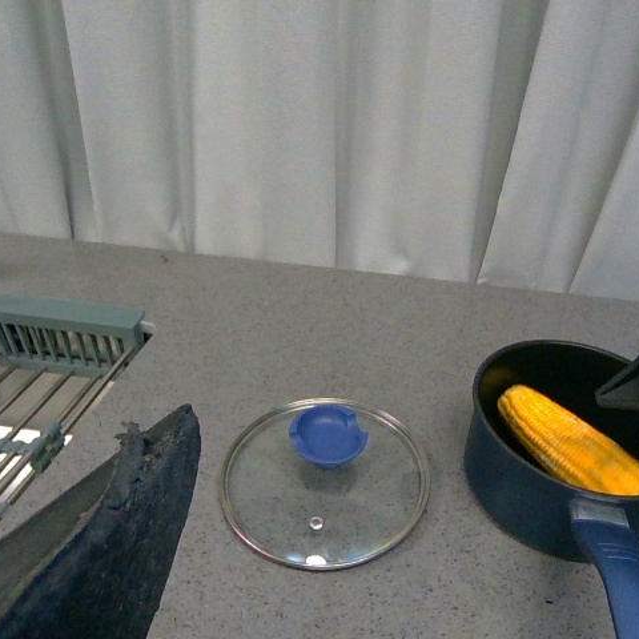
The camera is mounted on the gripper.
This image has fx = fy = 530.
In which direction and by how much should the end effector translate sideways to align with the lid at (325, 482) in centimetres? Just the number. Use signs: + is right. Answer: -4.5
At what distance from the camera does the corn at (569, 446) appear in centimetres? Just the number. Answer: 39.6
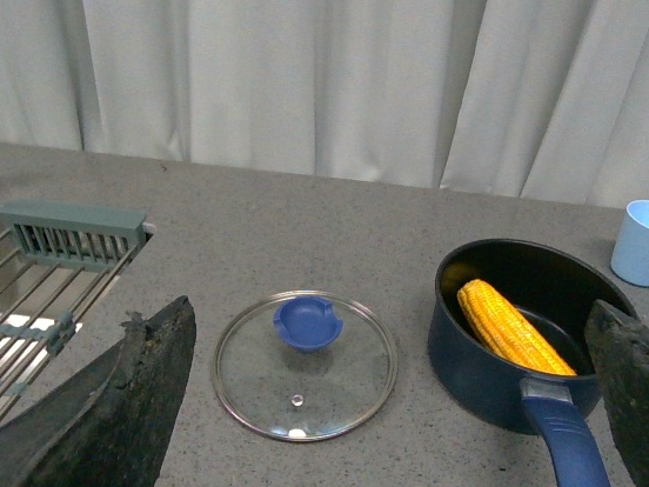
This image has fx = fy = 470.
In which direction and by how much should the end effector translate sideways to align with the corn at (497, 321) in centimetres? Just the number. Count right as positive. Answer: 12.6
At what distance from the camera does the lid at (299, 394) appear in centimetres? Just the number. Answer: 40.4
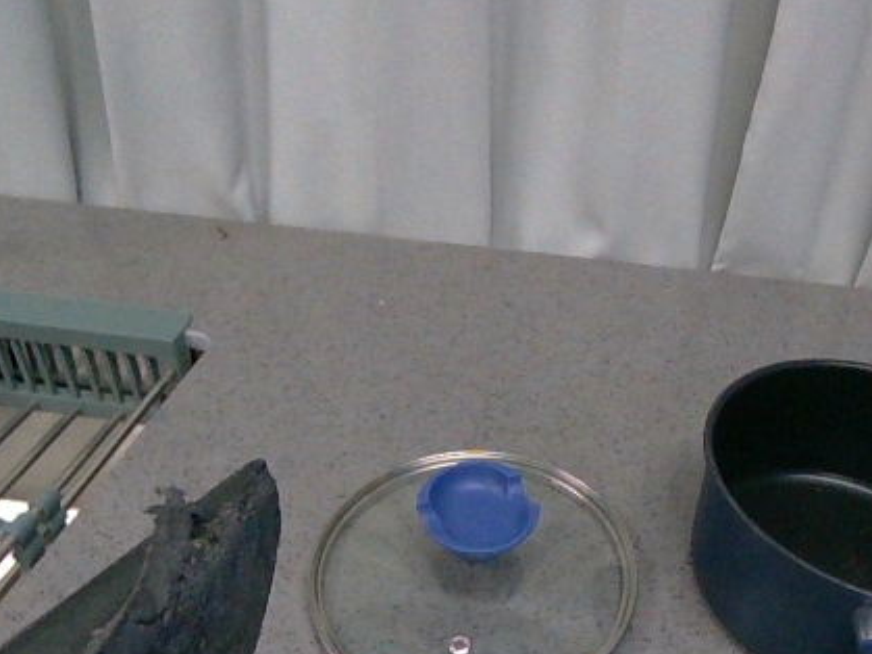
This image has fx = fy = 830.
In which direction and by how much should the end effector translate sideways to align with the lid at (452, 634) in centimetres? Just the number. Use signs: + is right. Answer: -5.4
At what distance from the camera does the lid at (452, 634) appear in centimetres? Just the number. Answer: 40.4
